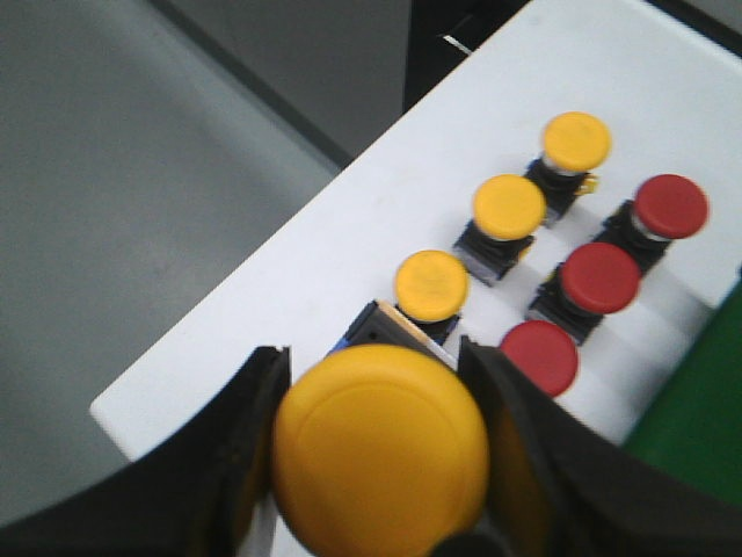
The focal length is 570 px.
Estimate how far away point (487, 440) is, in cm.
10.3
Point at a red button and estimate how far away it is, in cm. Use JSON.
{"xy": [542, 351], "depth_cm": 27.2}
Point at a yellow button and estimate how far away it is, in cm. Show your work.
Position in the image: (379, 463)
Endpoints: (273, 450), (487, 450)
Apparent span = 487 - 273 = 214 px
True span ≈ 3.7 cm
Distance = focal length · true span / apparent span = 570 · 3.7 / 214 = 9.9 cm
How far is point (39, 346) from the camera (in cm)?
114.8
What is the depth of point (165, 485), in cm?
6.9
